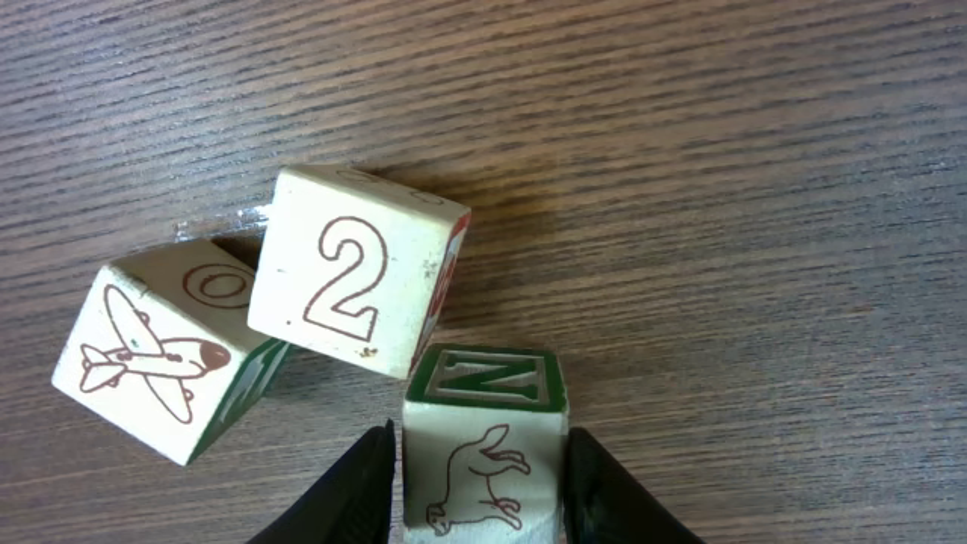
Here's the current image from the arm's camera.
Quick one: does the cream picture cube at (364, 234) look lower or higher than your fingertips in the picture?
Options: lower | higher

higher

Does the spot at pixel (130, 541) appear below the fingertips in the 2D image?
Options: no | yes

yes

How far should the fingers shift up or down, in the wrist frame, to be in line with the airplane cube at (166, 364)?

Up by 1.9 centimetres

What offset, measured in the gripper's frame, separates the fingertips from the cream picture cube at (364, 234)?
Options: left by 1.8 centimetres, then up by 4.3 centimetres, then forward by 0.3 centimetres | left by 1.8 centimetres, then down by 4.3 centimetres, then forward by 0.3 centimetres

left by 1.8 centimetres, then up by 4.3 centimetres, then forward by 0.3 centimetres

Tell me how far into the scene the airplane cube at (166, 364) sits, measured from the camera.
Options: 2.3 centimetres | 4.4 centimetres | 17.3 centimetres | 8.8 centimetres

8.8 centimetres

